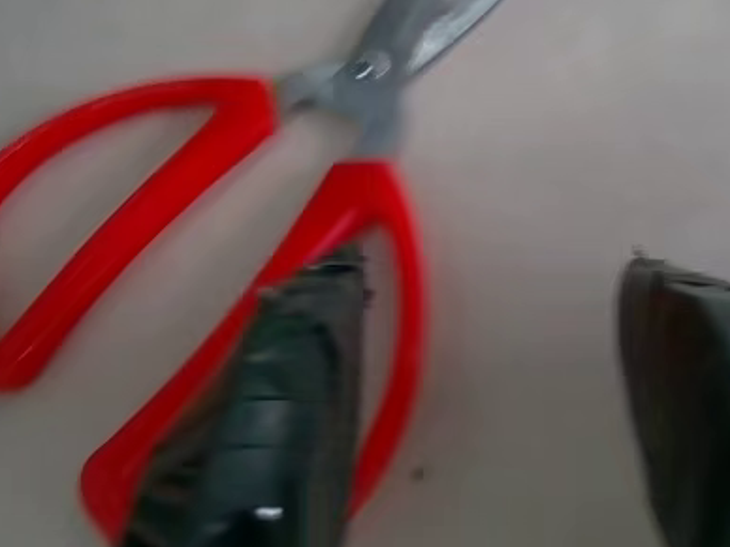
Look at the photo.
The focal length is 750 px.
- camera depth of the scissor handle at <198, 188>: 5.8 inches.
- pixel <339, 10> distance from lens: 6.3 inches.
- pixel <638, 128> depth from viewpoint: 5.4 inches.
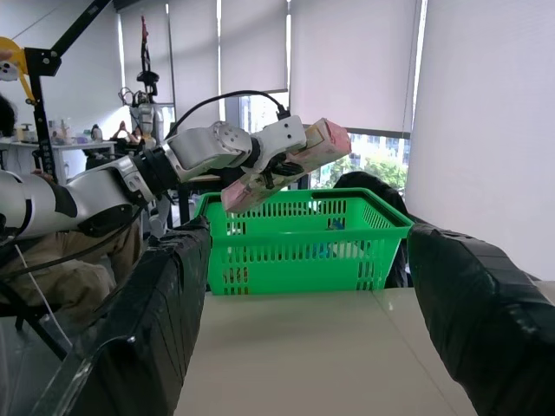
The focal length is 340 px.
- camera depth of the basket at <304, 251>: 23.3 inches.
- the long pink carton pack at <316, 144> distance from lens: 18.6 inches.
- pixel <476, 276> depth from viewpoint: 2.7 inches.
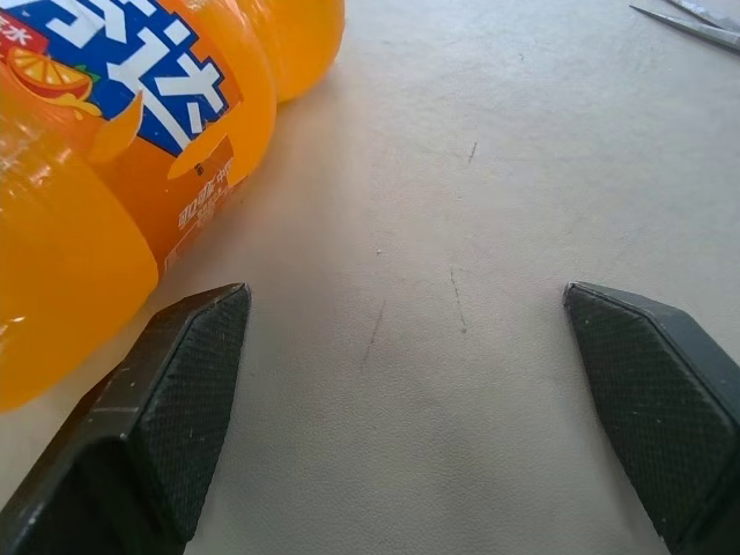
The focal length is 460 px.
- camera depth of pixel <8, 382>: 2.8 inches.
- pixel <95, 23> distance from lens: 2.8 inches.
- the bottle at <128, 128> depth from viewpoint: 2.9 inches.
